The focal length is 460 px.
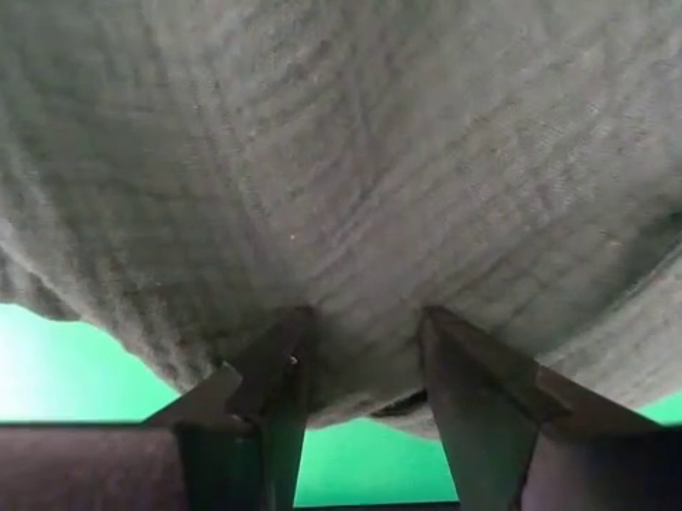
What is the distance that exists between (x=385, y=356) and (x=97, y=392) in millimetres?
95

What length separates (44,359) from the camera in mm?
134

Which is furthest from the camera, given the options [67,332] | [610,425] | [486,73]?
[67,332]

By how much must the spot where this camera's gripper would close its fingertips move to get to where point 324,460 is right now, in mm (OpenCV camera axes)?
(-12, 52, 48)

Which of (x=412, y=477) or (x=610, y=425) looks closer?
(x=610, y=425)

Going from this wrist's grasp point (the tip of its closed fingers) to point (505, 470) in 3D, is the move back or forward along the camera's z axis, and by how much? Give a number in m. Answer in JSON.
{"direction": "back", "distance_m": 0.037}

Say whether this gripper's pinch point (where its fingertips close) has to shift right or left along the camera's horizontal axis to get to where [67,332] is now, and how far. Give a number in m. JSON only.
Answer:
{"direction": "left", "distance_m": 0.085}

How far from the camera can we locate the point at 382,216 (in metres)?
0.099

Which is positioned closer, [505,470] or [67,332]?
[505,470]

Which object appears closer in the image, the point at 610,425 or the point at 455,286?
the point at 610,425

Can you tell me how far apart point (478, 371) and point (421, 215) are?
3.6 cm

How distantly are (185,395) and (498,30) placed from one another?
8.7 centimetres

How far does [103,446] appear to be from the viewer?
34 millimetres

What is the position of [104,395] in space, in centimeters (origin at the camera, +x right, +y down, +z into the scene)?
(-7.4, 4.4, 14.1)

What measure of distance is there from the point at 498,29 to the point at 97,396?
14.8cm

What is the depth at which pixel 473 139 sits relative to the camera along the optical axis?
0.312ft

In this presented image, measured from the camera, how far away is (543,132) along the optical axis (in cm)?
9.4

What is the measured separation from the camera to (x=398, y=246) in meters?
0.100

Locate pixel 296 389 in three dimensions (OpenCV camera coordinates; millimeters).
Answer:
(-8, 23, 78)

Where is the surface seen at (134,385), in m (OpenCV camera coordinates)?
(-0.064, 0.040, 0.139)

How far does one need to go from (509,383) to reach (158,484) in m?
0.052

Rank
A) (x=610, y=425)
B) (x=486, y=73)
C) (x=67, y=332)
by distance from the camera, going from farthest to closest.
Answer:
(x=67, y=332)
(x=486, y=73)
(x=610, y=425)

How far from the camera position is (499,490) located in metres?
0.074

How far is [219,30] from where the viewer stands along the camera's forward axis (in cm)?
8.7

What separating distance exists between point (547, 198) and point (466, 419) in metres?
0.049

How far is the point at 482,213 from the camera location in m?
0.100

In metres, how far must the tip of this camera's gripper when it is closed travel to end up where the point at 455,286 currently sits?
0.023
